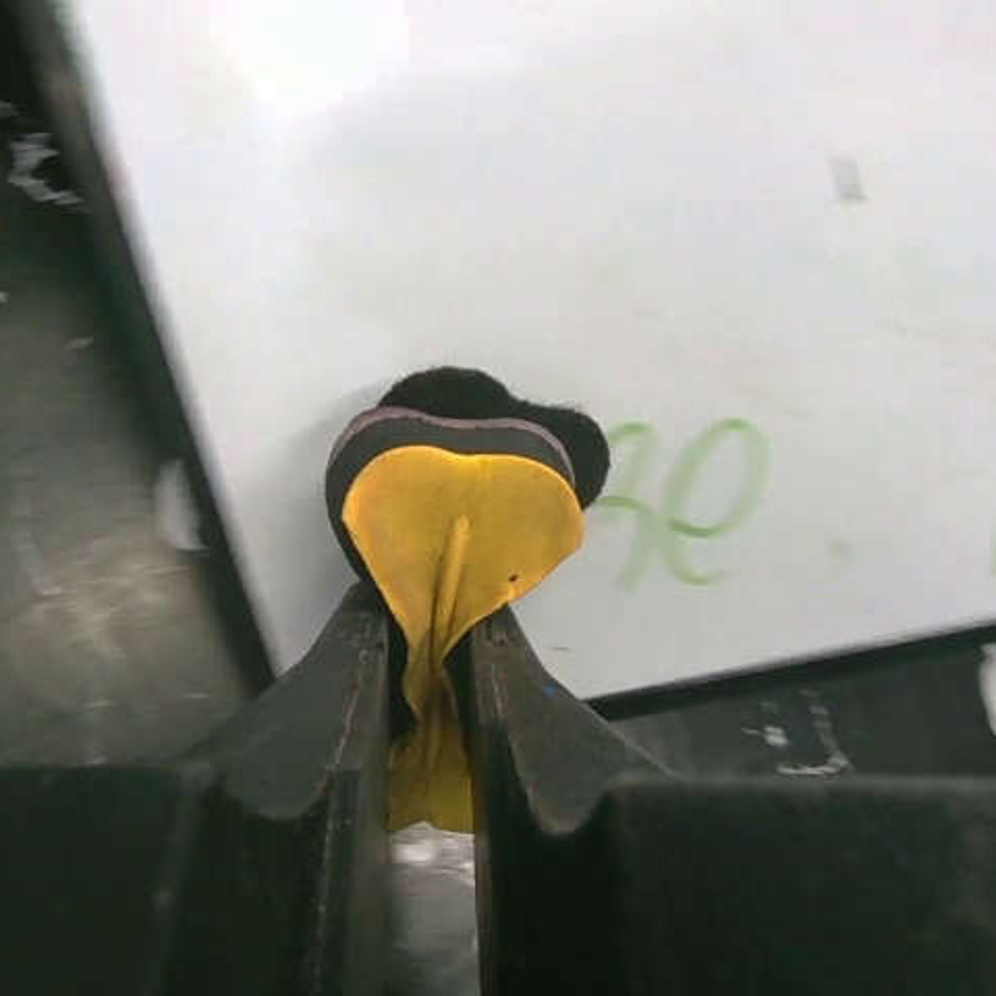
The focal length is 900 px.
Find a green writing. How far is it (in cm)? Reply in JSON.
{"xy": [669, 528], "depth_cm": 15.0}
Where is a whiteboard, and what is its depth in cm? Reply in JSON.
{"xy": [901, 250], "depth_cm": 13.3}
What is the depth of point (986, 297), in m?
0.136
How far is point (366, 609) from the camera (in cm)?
12.9
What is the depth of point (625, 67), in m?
0.123
